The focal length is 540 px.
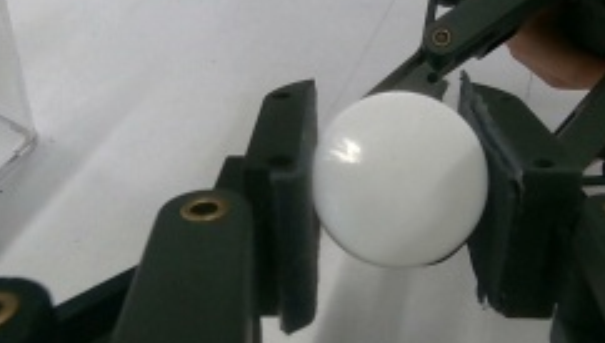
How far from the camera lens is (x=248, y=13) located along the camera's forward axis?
11.43 inches

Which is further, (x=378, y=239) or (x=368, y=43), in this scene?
(x=368, y=43)

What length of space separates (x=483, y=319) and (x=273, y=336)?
0.269 feet

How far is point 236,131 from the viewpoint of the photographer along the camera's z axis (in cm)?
23.7

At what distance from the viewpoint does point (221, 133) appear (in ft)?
0.768

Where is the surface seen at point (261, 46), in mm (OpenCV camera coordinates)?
(-20, -63, 276)

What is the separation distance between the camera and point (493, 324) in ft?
0.665

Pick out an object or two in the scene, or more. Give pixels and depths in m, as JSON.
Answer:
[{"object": "white cap", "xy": [396, 179], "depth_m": 0.091}]

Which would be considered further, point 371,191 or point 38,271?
point 38,271

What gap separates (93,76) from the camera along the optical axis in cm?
24.0

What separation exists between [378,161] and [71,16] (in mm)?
217

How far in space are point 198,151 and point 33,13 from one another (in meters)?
0.105

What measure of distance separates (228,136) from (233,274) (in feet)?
0.562

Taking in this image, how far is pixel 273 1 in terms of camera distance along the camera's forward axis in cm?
30.3

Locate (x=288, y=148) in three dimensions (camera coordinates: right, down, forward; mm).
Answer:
(-2, -4, 89)

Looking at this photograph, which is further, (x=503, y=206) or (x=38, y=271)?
(x=38, y=271)

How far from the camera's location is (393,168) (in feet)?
0.300

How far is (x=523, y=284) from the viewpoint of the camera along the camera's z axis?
0.085 meters
